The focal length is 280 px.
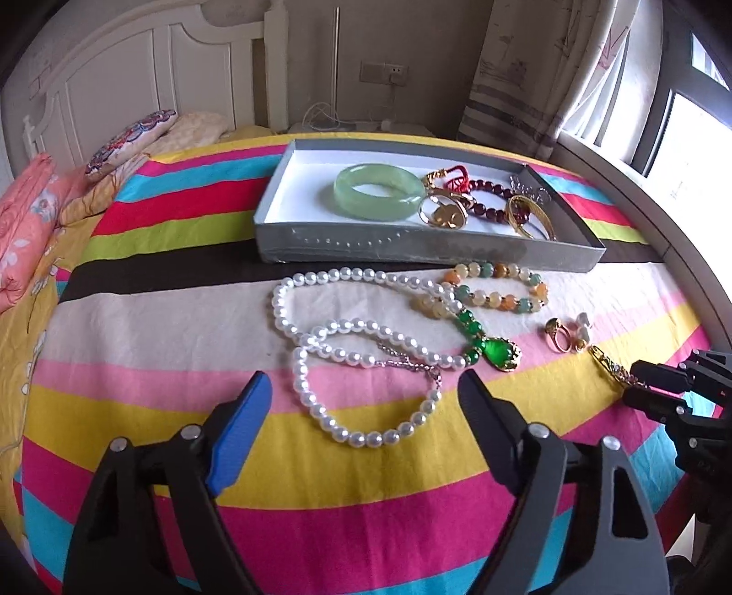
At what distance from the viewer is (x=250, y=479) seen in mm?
98

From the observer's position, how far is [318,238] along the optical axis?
0.543 ft

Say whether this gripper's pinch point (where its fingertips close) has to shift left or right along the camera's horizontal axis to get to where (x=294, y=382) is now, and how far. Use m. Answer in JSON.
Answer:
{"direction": "left", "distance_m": 0.033}

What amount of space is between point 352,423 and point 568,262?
212 mm

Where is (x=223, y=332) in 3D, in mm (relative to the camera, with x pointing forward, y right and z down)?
(145, -79, 18)

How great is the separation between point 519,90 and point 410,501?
3.057ft

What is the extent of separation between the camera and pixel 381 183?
247 mm

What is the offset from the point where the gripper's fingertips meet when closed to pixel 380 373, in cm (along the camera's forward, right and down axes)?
(0.7, 0.8, 0.1)

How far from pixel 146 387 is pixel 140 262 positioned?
0.384 ft

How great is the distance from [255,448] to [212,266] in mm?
128

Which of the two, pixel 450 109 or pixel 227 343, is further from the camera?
pixel 450 109

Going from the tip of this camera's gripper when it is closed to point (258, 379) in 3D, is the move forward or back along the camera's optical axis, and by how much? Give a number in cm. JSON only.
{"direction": "back", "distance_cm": 2.8}

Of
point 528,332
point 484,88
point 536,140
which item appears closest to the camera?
point 528,332

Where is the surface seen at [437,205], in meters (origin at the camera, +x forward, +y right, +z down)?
(0.235, 0.064, -0.085)

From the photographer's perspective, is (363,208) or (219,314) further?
(363,208)

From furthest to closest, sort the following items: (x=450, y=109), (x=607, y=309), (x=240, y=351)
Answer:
1. (x=450, y=109)
2. (x=607, y=309)
3. (x=240, y=351)

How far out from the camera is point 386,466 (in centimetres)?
10.8

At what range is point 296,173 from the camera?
26.0 cm

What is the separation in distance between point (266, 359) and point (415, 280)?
0.095m

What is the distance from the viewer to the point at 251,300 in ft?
0.526

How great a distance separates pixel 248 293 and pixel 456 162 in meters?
0.270

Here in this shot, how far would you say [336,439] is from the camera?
112 millimetres

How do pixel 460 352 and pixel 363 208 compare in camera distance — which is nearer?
pixel 460 352

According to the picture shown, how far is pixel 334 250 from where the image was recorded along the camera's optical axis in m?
0.174

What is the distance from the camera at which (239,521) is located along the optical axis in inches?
3.32

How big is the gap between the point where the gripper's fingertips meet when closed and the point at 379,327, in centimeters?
2.9

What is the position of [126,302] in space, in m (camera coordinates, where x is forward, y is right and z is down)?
(0.149, -0.171, 0.001)
